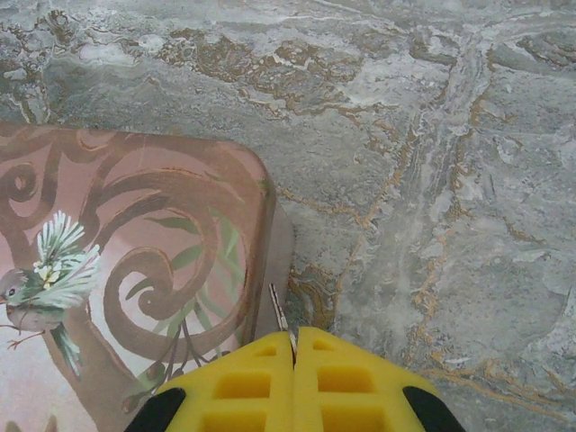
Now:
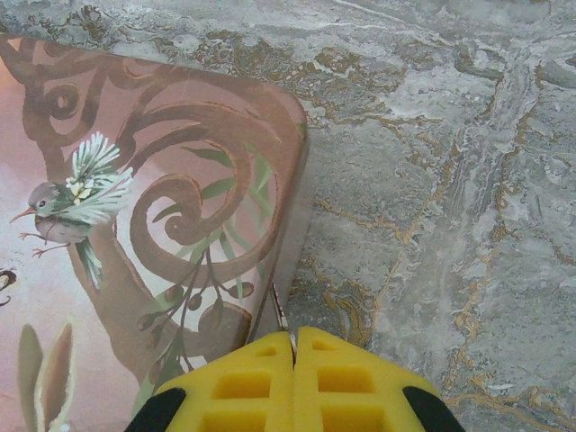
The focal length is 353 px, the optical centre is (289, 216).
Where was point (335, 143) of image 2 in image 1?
[295, 133]
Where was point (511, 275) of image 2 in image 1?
[467, 253]
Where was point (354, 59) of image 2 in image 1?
[312, 51]
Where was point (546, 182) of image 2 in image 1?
[499, 161]
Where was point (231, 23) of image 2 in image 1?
[194, 21]
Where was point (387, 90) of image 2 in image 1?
[345, 79]
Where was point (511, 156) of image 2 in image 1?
[465, 138]
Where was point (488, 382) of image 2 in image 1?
[445, 357]
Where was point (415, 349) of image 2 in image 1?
[376, 329]
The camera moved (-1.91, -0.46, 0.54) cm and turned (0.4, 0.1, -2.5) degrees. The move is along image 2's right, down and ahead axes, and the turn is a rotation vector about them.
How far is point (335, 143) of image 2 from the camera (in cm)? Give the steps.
In image 1: (295, 133)
Lens distortion: small
With the camera's turn undone = (295, 133) rotated by (-0.4, -0.1, 2.5) degrees = (298, 136)
Shift in x = 298 - 335 = -37 px
Pixels from centre = 298 - 289 = 9 px
Depth = (focal length * move right - pixels from centre * move ahead) / shift = (353 * (-1.91) - 9 * 0.54) / (-37) = (-674.23 - 4.86) / (-37) = -679.09 / (-37) = 18.4 cm
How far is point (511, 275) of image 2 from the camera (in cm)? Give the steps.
In image 1: (467, 253)
Lens distortion: small
With the camera's turn undone = (467, 253) rotated by (-0.4, -0.1, 2.5) degrees = (465, 263)
Shift in x = 465 - 511 = -46 px
Pixels from centre = 465 - 289 = 176 px
Depth = (focal length * move right - pixels from centre * move ahead) / shift = (353 * (-1.91) - 176 * 0.54) / (-46) = (-674.23 - 95.04) / (-46) = -769.27 / (-46) = 16.7 cm
